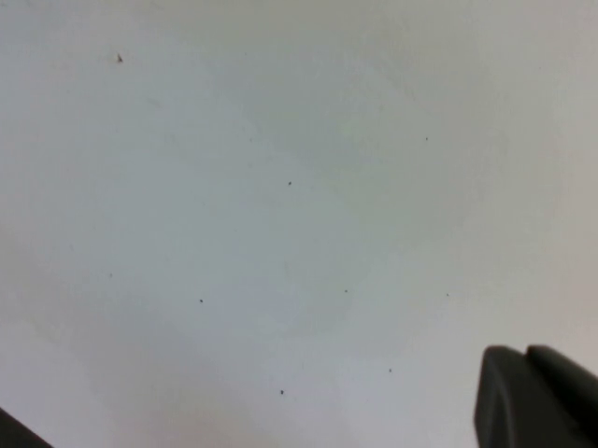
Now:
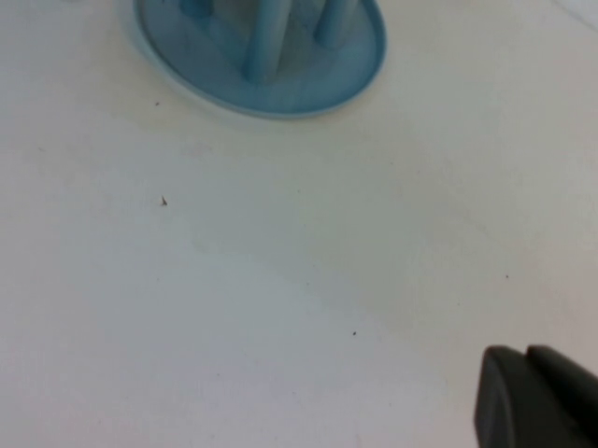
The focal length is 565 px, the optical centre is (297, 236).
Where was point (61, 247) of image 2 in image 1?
[33, 98]
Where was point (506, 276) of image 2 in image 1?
[432, 141]
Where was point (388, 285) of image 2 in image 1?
[327, 144]
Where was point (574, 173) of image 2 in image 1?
[508, 47]
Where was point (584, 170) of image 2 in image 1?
[518, 45]
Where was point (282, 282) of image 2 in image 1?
[233, 138]
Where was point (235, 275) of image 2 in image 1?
[191, 131]
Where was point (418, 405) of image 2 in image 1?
[343, 244]
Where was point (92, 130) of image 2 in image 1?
out of view
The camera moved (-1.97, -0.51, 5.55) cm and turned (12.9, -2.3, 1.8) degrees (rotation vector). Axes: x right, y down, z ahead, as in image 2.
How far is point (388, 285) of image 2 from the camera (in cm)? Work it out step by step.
Same point in image 1: (327, 144)
Lens distortion: small
Without the rotation = (327, 144) rotated by (-12.9, 2.3, -1.8) degrees = (349, 271)
Parallax in x = 349 − 388 = -39 px
Pixels from centre = 349 − 297 = 52 px
Depth = (focal length × move right − pixels from centre × move ahead) ÷ parallax = (565 × (-1.97) − 52 × 5.55) ÷ (-39) = (-1113.05 − 288.6) ÷ (-39) = -1401.65 ÷ (-39) = 35.9 cm
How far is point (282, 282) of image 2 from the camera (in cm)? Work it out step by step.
Same point in image 1: (233, 138)
Lens distortion: small
Without the rotation = (233, 138) rotated by (-12.9, 2.3, -1.8) degrees = (256, 268)
Parallax in x = 256 − 282 = -26 px
Pixels from centre = 256 − 297 = -41 px
Depth = (focal length × move right − pixels from centre × move ahead) ÷ parallax = (565 × (-1.97) − (-41) × 5.55) ÷ (-26) = (-1113.05 − (-227.55)) ÷ (-26) = -885.5 ÷ (-26) = 34.1 cm
